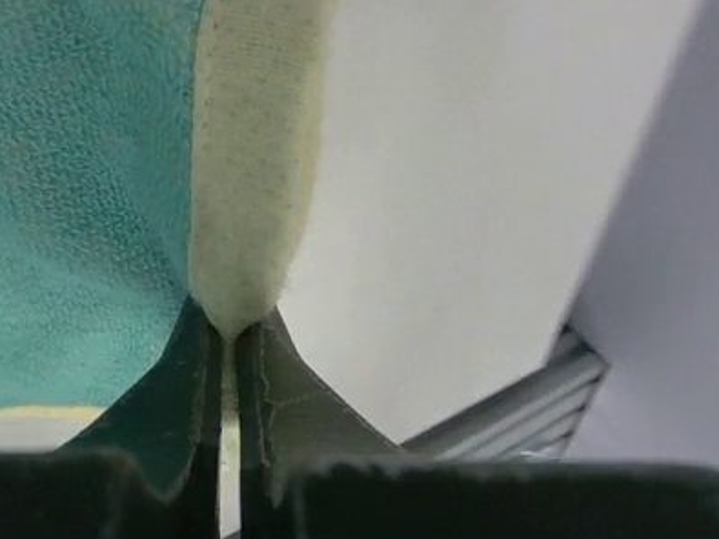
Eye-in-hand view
Input: How much distance separates the camera from the spot at pixel [17, 530]? Use meters. Digits only.
Output: 0.03
Input: How far away does the spot at pixel [155, 286] sit from the point where this was shot? Use meters. Digits only.
Output: 0.15
Input: Compare the spot at pixel [470, 385] with the spot at pixel [366, 290]: which one is closer to the camera?
Output: spot at pixel [366, 290]
Input: Work out how far the spot at pixel [297, 412] is from the camera's viewpoint. Use meters. Digits only.
Output: 0.09
